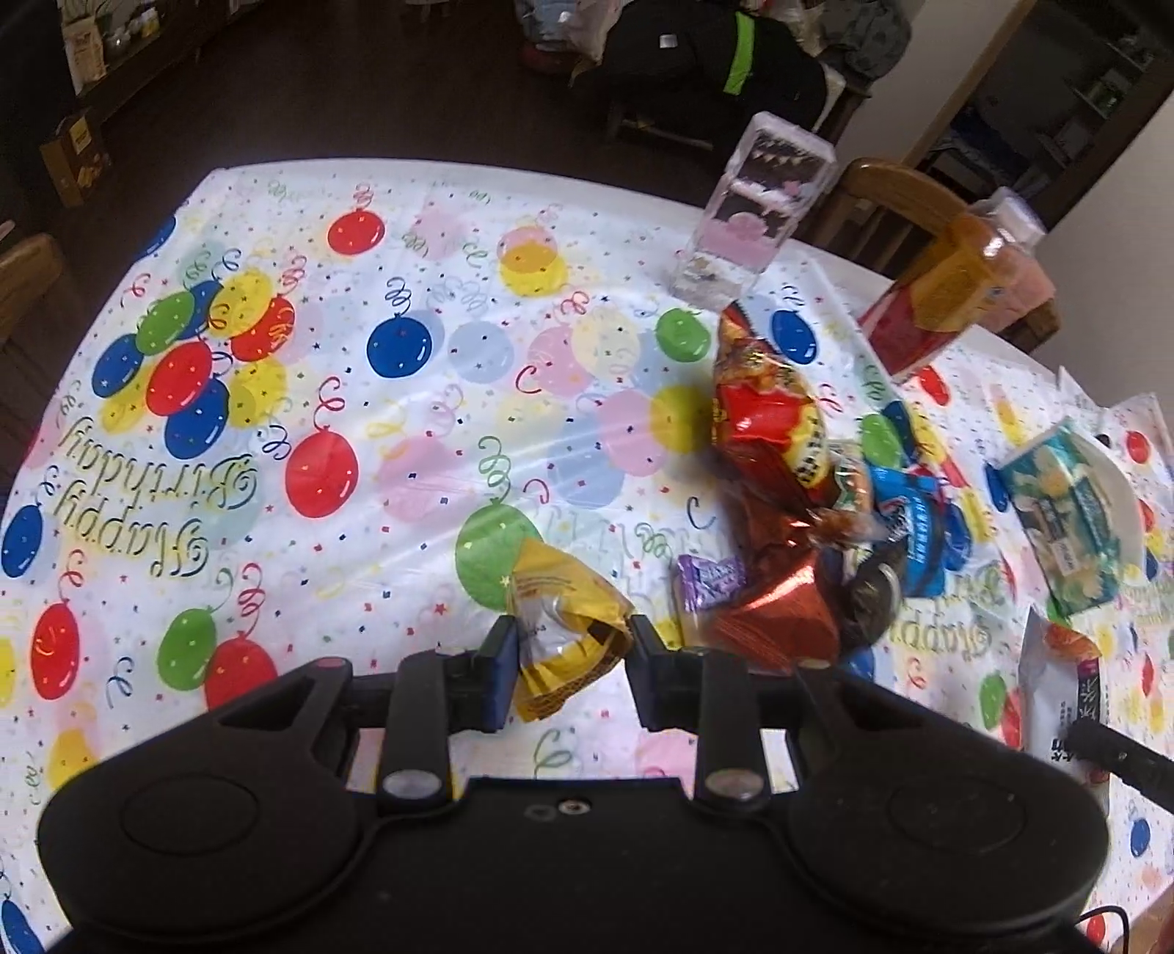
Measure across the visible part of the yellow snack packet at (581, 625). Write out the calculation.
Actual span ≈ 2.7 cm
Endpoints: (521, 630), (626, 622)
Span in pixels = sqrt((626 - 521)^2 + (630 - 622)^2) = 105 px
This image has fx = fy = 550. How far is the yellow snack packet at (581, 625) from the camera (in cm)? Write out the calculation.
Depth = focal length * actual span / span in pixels = 550 * 2.7 / 105 = 14.1 cm
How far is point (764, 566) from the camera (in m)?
0.260
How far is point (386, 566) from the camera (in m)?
0.249
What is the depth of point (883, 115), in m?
1.391
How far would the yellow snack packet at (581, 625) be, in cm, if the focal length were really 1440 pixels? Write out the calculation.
Depth = focal length * actual span / span in pixels = 1440 * 2.7 / 105 = 37.0 cm
